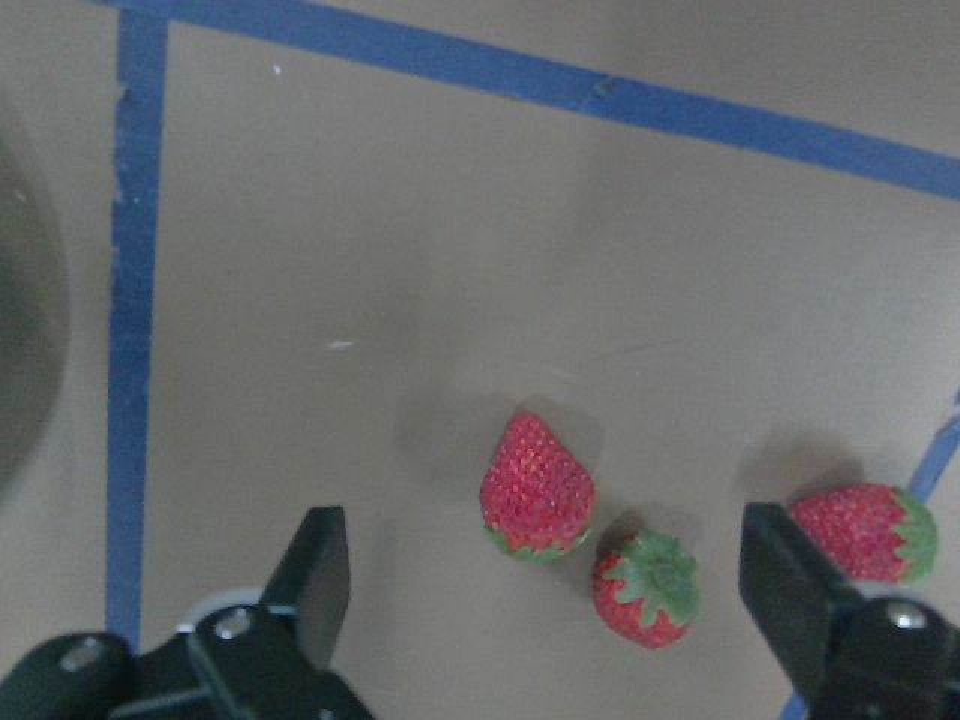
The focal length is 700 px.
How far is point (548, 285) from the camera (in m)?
0.182
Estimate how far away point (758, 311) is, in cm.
19.2
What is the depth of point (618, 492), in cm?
21.2
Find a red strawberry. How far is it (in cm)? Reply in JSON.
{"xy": [534, 491], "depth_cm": 17.9}
